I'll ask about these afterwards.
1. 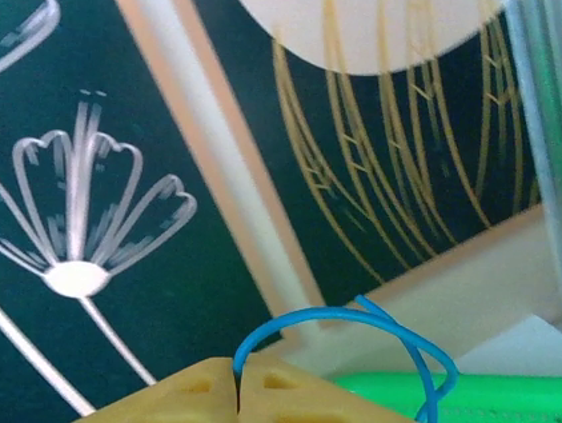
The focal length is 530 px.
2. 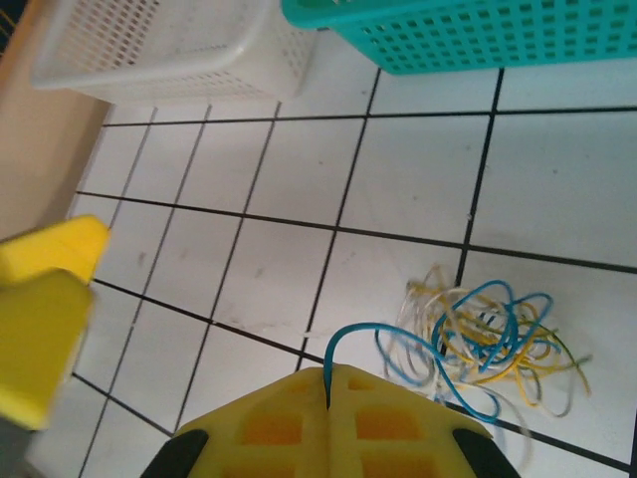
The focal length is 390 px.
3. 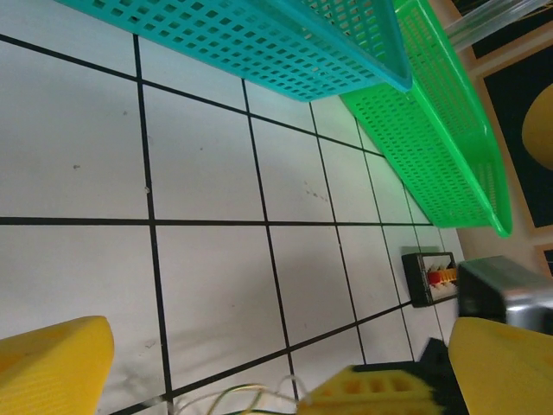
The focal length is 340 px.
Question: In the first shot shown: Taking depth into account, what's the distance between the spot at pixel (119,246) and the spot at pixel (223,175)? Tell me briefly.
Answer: approx 9.0 cm

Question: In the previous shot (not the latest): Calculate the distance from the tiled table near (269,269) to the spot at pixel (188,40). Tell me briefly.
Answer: About 34.1 cm apart.

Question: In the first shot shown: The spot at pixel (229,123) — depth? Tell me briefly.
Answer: About 36.3 cm.

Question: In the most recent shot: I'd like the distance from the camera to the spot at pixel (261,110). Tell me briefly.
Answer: About 31.8 cm.

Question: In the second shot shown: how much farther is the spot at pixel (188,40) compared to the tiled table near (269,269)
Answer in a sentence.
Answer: The spot at pixel (188,40) sits 15.7 cm further back.

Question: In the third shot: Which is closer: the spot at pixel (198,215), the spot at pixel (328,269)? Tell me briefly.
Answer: Should be the spot at pixel (198,215).

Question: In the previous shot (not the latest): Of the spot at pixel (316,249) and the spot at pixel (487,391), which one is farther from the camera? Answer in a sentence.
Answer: I'd go with the spot at pixel (316,249).

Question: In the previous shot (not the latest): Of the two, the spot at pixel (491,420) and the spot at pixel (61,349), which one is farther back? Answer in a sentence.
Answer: The spot at pixel (491,420) is the more distant one.

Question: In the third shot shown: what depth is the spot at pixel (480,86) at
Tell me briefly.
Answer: 67.9 cm, roughly.

